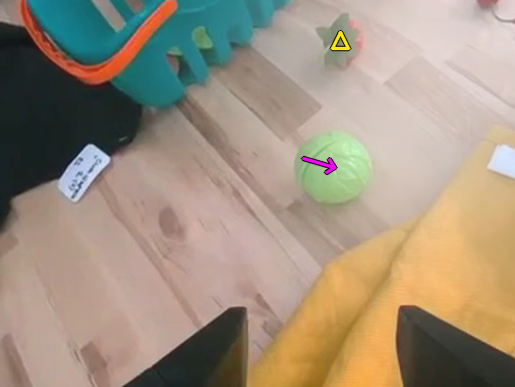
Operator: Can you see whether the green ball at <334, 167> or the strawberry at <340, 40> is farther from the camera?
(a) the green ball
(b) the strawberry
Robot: b
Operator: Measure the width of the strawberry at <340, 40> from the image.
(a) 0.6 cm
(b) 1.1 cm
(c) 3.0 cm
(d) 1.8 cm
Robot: c
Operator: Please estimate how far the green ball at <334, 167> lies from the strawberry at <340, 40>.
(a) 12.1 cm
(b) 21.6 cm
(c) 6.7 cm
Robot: a
